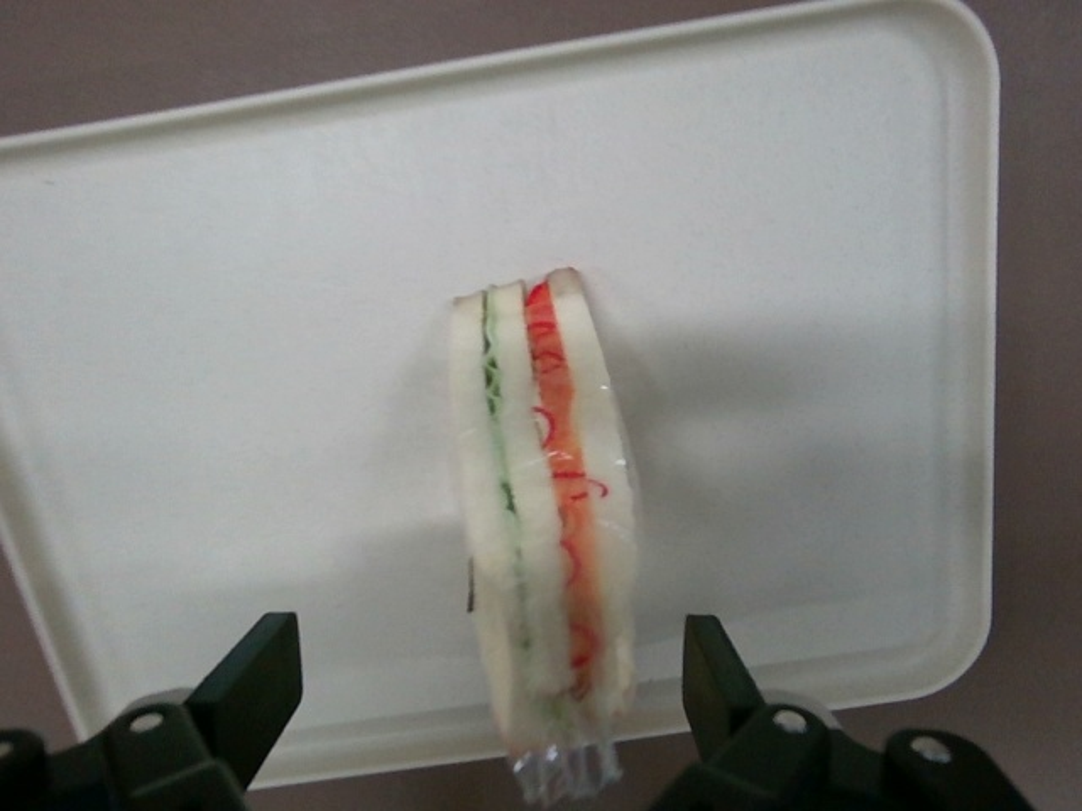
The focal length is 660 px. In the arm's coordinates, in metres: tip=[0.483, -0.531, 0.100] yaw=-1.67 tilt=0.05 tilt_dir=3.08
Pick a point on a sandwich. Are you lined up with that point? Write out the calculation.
Sandwich: pixel (545, 541)
Going straight down, the gripper lands at: (500, 598)
Gap right in the picture ≈ 0.013 m
Gap up in the picture ≈ 0.012 m
Picture right, in the arm's axes = (cos(yaw), sin(yaw)) = (cos(-1.67), sin(-1.67)) = (-0.099, -0.995)
Picture up, in the arm's axes = (-sin(yaw), cos(yaw)) = (0.995, -0.099)
Move = gap right · picture right + gap up · picture up = 0.013 · (-0.099, -0.995) + 0.012 · (0.995, -0.099) = (0.011, -0.014) m
New position = tip + move = (0.483, -0.531) + (0.011, -0.014) = (0.494, -0.545) m
Distance to move = √(0.011² + (-0.014)²) = 0.018 m
Lined up (within 0.02 m)? 0.018 < 0.02, so yes
